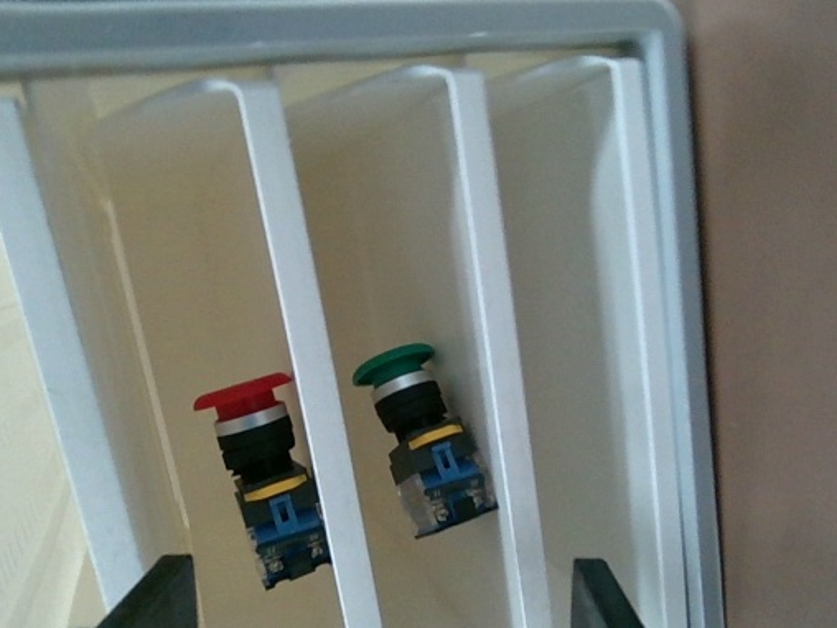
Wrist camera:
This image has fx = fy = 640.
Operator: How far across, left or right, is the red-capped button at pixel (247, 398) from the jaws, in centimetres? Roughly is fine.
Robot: From here, 6 centimetres left.
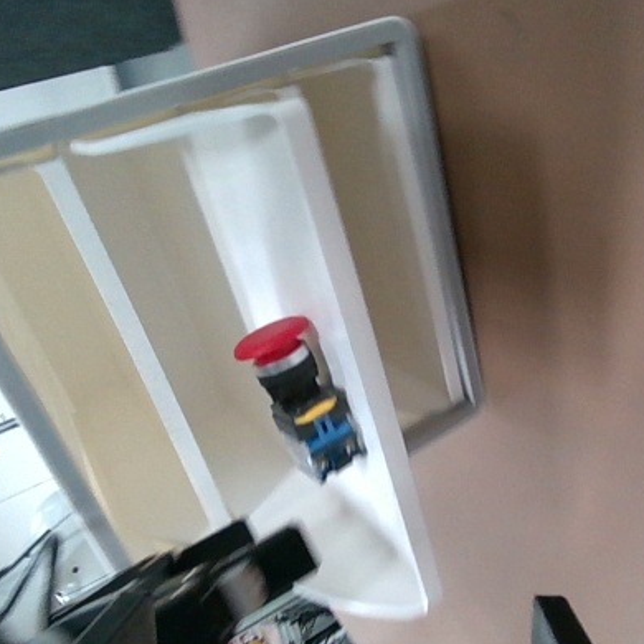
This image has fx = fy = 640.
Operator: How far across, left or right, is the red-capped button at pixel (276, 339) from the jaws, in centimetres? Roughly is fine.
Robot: From here, 4 centimetres left.
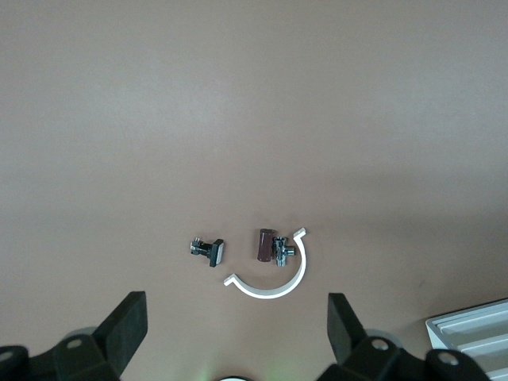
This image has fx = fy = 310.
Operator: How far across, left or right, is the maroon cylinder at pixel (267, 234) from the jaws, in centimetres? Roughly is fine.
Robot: From here, 3 centimetres right.
